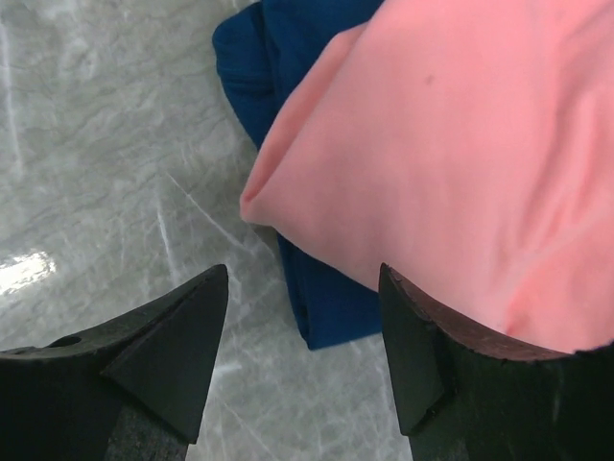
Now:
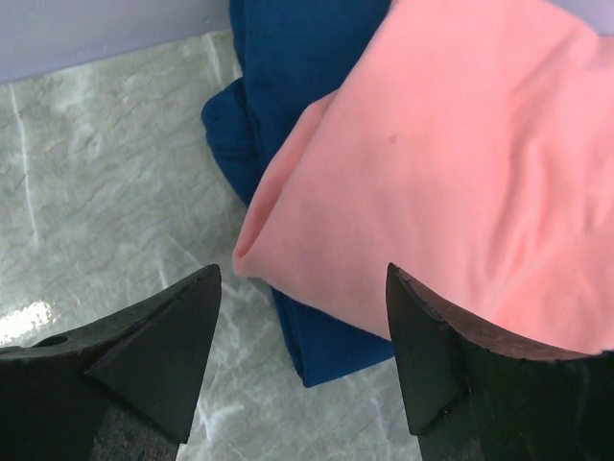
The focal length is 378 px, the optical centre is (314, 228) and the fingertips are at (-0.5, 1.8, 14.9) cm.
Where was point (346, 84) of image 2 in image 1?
[380, 14]
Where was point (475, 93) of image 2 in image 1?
[524, 36]
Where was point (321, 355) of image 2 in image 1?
[330, 317]
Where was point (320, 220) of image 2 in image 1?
[340, 166]
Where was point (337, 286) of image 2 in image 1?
[354, 240]
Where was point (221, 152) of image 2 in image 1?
[232, 83]
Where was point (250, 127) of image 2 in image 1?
[267, 57]
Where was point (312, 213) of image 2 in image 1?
[331, 158]
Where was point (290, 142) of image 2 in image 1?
[311, 77]
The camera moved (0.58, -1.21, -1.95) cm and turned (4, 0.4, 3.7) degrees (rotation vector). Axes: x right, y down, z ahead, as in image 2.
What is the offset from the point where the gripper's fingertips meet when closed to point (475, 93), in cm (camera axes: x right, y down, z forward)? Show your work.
In image 1: (524, 36)
Lens distortion: small
Without the rotation = (524, 36) rotated by (-4, -0.4, -3.7) degrees = (502, 56)
Shift in y = 56 − 93 = -37 px
Pixels from centre = 56 − 228 = -172 px
Depth = (focal length × move down − pixels from centre × move ahead) ÷ shift = (378 × (-1.21) − (-172) × (-1.95)) ÷ (-37) = (-457.38 − 335.4) ÷ (-37) = -792.78 ÷ (-37) = 21.4 cm
Right of the camera = (x − centre x) × depth ÷ focal length = (475 − 314) × 21.4 ÷ 378 = 9.1 cm
Down from the camera = (y − centre y) × depth ÷ focal length = (93 − 228) × 21.4 ÷ 378 = -7.6 cm
From the fingertips = (right, down, depth) − fingertips = (9.1, -7.6, 21.4) − (-0.5, 1.8, 14.9) = (9.6, -9.4, 6.5) cm
Between the fingers? no
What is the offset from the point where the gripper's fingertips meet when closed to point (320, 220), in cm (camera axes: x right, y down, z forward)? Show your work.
In image 1: (340, 166)
Lens distortion: small
Without the rotation = (340, 166) rotated by (-4, -0.4, -3.7) degrees = (334, 191)
Shift in y = 191 − 220 = -29 px
Pixels from centre = 191 − 228 = -37 px
Depth = (focal length × move down − pixels from centre × move ahead) ÷ shift = (378 × (-1.21) − (-37) × (-1.95)) ÷ (-29) = (-457.38 − 72.15) ÷ (-29) = -529.53 ÷ (-29) = 18.3 cm
Right of the camera = (x − centre x) × depth ÷ focal length = (320 − 314) × 18.3 ÷ 378 = 0.3 cm
Down from the camera = (y − centre y) × depth ÷ focal length = (220 − 228) × 18.3 ÷ 378 = -0.4 cm
From the fingertips = (right, down, depth) − fingertips = (0.3, -0.4, 18.3) − (-0.5, 1.8, 14.9) = (0.8, -2.2, 3.4) cm
Between the fingers? no
